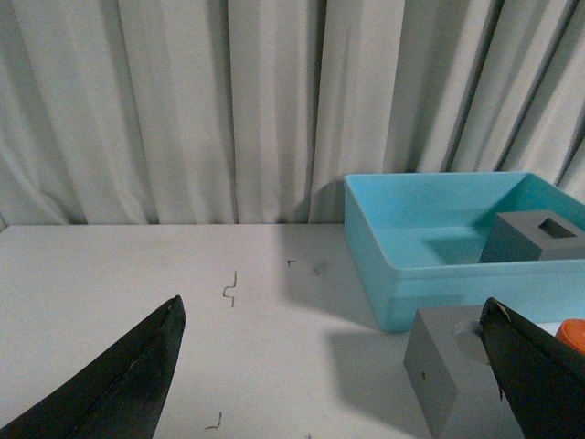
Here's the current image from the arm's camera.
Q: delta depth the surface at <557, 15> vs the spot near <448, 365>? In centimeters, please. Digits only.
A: 15.3
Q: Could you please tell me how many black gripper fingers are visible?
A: Two
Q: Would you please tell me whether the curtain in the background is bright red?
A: No, the curtain is a pale grey or off-white colour.
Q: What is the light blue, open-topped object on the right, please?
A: A box
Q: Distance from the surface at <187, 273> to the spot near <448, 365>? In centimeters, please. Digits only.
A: 35.9
